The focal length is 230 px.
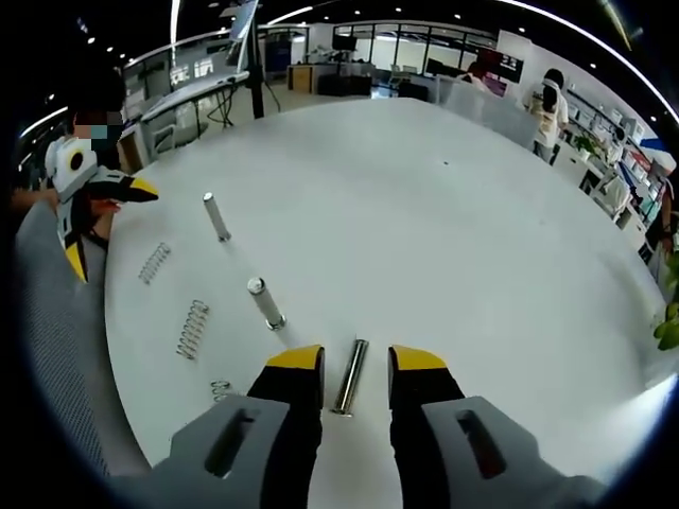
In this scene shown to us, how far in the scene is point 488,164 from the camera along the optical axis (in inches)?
16.52

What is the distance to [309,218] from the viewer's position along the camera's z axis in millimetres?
250

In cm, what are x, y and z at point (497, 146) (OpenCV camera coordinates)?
(46.9, -32.8, 54.3)

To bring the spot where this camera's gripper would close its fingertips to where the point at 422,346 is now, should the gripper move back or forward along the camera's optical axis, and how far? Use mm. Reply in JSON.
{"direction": "forward", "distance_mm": 36}

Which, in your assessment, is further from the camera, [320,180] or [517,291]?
[320,180]

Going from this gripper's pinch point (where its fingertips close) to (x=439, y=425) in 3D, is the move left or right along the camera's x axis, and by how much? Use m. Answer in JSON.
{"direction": "right", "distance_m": 0.021}

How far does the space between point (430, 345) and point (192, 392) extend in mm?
196

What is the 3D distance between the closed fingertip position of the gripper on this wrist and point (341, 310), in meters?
0.06

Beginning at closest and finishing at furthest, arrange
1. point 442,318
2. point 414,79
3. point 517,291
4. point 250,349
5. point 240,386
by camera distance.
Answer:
point 240,386
point 250,349
point 442,318
point 517,291
point 414,79

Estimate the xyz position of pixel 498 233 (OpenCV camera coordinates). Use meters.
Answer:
(0.203, -0.023, 0.258)

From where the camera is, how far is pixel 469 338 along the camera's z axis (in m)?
0.16

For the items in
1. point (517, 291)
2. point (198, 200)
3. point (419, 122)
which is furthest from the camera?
point (419, 122)

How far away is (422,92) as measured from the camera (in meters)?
3.65

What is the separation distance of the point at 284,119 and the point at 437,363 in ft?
2.07

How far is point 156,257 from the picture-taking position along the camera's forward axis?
199 millimetres

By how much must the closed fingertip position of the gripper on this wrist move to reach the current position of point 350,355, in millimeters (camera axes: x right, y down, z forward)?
(-2, 16, 29)

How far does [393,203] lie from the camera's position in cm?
28.0

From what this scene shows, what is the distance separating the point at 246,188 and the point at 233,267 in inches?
5.61

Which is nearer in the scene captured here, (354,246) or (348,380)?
(348,380)

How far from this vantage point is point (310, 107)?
2.001ft

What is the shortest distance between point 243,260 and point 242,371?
10.9cm

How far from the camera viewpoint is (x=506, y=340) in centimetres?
16.1

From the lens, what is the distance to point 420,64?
356.1 cm

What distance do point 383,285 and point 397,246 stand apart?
52 millimetres

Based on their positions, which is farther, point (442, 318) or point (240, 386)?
point (442, 318)

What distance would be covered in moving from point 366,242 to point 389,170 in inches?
6.59

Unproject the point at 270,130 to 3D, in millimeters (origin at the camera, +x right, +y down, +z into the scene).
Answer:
(-183, -280, 452)
